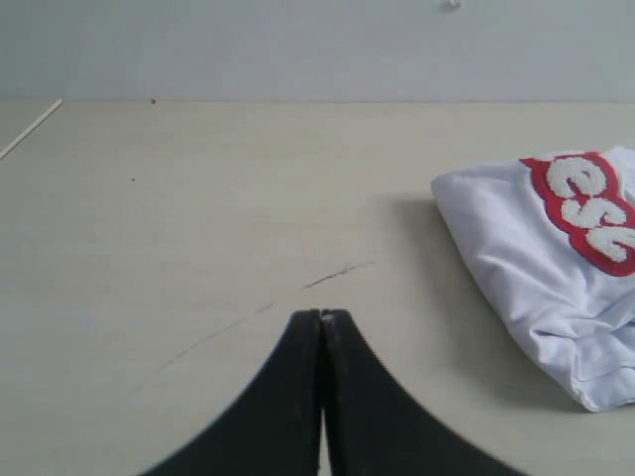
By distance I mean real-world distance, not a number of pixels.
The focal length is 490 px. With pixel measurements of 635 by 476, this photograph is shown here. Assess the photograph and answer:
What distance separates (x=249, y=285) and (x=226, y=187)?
15.1 centimetres

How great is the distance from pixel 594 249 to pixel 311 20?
427mm

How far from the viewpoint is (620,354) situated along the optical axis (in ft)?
1.029

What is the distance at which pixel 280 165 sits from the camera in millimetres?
544

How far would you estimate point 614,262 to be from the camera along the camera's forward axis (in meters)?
0.354

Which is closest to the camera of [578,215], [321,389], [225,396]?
[321,389]

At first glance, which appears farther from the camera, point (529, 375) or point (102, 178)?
point (102, 178)

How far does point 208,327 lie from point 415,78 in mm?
462

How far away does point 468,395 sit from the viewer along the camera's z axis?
1.006ft

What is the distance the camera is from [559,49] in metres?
0.637

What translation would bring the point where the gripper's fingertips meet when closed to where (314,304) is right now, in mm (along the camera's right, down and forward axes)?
(-3, 35, 249)

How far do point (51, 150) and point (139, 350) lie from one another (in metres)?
0.343

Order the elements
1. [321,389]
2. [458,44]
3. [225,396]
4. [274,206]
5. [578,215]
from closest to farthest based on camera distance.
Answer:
1. [321,389]
2. [225,396]
3. [578,215]
4. [274,206]
5. [458,44]

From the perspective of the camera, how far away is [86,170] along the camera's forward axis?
53.4 cm

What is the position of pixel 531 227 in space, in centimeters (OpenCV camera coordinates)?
(17.2, 0.9, 39.3)

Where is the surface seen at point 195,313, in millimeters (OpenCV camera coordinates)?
(-89, 72, 363)

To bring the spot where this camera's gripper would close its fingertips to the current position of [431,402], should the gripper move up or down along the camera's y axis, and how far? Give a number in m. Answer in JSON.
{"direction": "down", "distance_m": 0.083}

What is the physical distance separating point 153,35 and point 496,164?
1.492ft

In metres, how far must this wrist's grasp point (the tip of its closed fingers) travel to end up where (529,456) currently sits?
0.220

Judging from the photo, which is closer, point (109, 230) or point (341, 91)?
point (109, 230)

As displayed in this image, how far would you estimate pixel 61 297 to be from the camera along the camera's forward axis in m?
0.376

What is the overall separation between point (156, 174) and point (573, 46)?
543 mm

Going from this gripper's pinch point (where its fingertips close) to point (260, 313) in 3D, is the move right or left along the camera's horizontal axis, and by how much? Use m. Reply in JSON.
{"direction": "left", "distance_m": 0.043}

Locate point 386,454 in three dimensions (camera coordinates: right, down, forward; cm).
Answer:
(0.9, 3.0, 6.2)

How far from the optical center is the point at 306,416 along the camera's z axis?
0.239ft

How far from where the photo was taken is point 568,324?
1.052 ft

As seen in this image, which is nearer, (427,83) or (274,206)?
(274,206)
